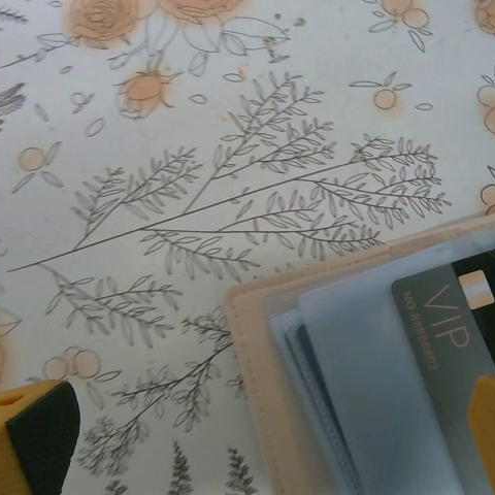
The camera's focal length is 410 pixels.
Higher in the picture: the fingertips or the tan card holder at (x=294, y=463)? the fingertips
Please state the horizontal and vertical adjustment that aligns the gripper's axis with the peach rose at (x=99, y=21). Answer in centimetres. 6.8 centimeters left, 8.5 centimeters up
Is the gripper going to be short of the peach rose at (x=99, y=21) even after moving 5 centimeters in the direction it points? yes
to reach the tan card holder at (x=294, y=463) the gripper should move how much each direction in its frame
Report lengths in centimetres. 0.8 centimeters right, 4.6 centimeters down, 1.8 centimeters forward
